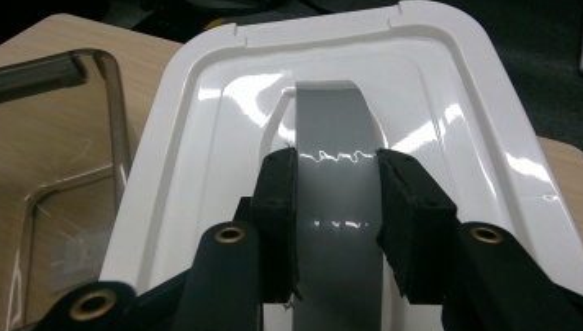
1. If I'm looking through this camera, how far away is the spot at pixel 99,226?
348 mm, roughly.
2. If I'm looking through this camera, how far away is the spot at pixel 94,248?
335 mm, roughly.
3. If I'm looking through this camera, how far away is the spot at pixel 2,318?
302 mm, roughly.
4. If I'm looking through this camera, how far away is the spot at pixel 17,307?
307 mm, roughly.
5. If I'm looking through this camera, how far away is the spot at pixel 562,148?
379 mm, roughly.
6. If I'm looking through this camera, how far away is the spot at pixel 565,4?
1704 mm, roughly.
